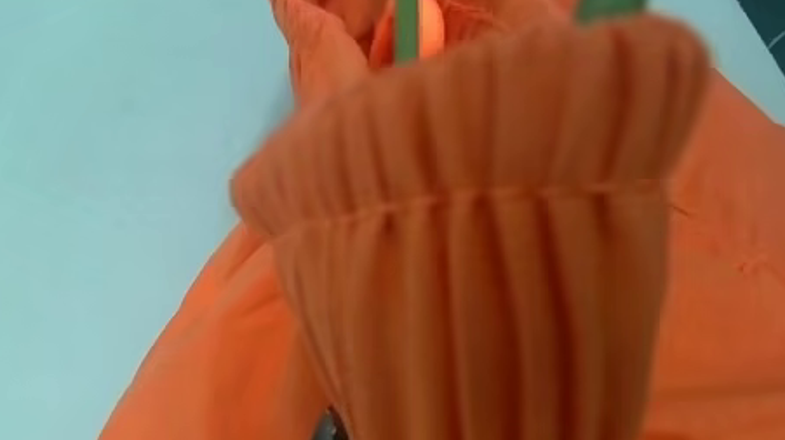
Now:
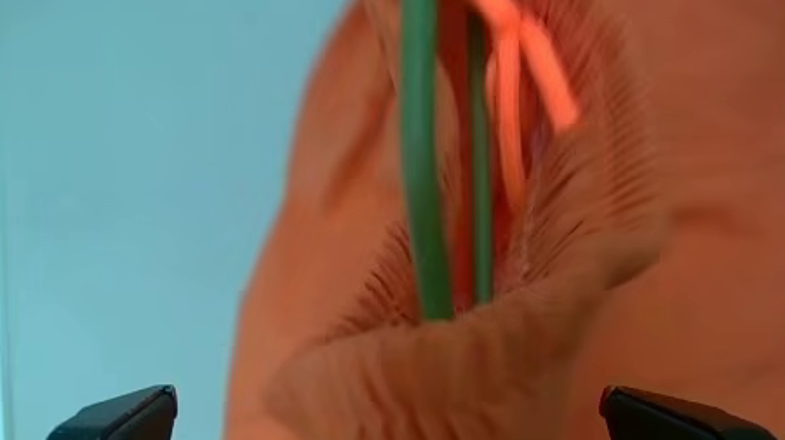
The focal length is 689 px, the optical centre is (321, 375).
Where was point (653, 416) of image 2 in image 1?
on the gripper
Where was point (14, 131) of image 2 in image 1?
out of view
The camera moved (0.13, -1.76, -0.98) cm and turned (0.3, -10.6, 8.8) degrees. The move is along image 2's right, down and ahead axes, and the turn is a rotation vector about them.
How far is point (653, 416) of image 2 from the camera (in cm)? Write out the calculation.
In image 1: it moves with the camera, so can't triangulate
Estimated depth ~ 9.2 cm
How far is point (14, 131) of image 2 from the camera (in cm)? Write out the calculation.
In image 1: out of view, so can't triangulate
Estimated depth ~ 38.4 cm
